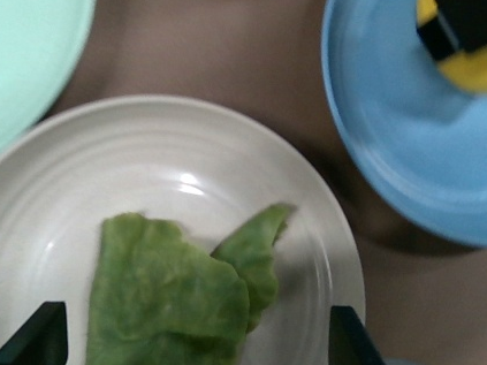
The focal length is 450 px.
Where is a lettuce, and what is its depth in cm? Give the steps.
Position in the image: (172, 319)
Edges: (89, 308), (255, 324)
Apparent size = sqrt((255 - 89)**2 + (324 - 308)**2) = 167 px
Actual size ~ 7.8 cm
Distance from the camera = focal length * actual size / apparent size = 450 * 7.8 / 167 = 21.0 cm
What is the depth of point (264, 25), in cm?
24.3
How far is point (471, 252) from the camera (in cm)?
25.8
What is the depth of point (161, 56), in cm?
23.1
